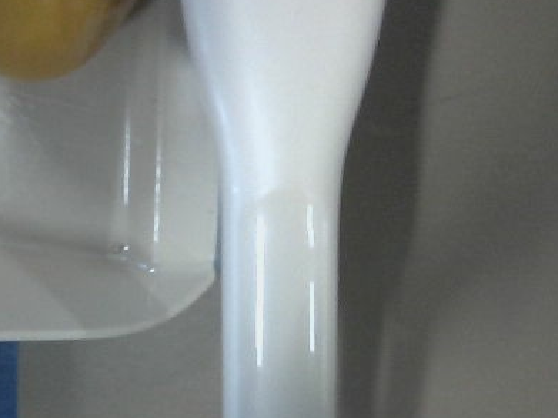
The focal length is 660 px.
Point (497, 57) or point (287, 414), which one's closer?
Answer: Point (287, 414) is closer to the camera.
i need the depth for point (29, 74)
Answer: I'd estimate 16.8 cm.
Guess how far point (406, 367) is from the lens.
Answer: 21.1 cm or so.
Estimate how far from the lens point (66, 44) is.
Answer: Roughly 16.1 cm from the viewpoint.
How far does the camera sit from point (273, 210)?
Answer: Roughly 12.2 cm from the viewpoint.
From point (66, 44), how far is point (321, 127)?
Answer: approx 7.5 cm
